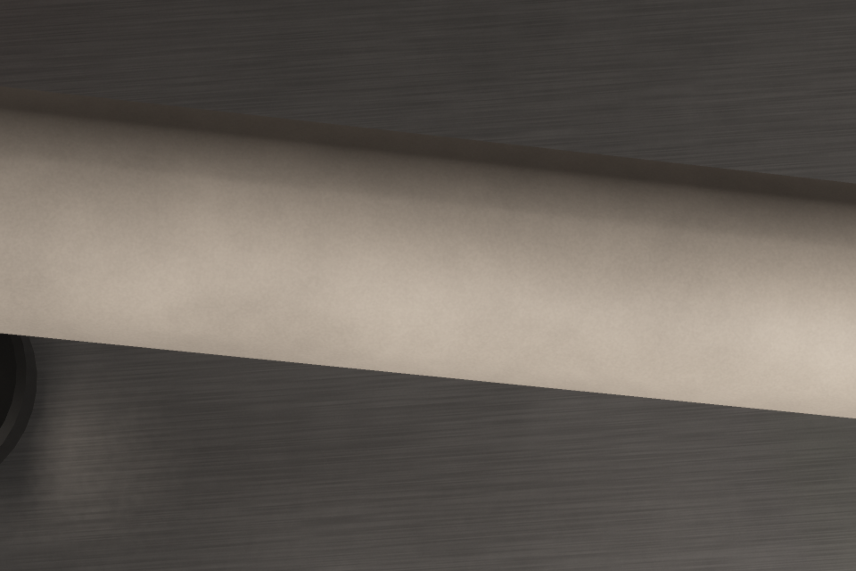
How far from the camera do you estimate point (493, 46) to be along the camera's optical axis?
3.682 ft

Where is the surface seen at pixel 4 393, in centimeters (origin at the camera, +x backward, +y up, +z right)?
(-106.3, -5.2, -20.3)

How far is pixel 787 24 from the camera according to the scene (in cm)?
112.2

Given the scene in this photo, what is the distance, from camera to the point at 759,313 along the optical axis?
59.0 cm

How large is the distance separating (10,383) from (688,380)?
1.762ft

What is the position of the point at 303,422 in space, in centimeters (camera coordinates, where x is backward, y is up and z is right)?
(-109.3, -6.8, -6.1)

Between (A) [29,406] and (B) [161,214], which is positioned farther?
(A) [29,406]

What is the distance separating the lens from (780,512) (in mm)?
1083

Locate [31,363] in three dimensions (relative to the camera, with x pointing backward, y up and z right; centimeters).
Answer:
(-108.4, -3.8, -19.4)

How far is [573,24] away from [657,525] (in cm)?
25.6

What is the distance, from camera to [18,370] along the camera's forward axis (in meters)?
1.065

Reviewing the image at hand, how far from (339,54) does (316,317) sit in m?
0.556

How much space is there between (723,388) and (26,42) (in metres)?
0.614

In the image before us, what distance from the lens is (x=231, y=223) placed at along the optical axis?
572mm

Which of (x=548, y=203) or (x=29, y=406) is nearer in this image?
(x=548, y=203)

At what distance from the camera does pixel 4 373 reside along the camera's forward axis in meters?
1.064

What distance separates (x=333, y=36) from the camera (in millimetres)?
1124

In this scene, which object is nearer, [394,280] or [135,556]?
[394,280]

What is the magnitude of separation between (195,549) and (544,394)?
187 mm

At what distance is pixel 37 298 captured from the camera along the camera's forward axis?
574 mm

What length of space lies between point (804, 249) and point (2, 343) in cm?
56.5
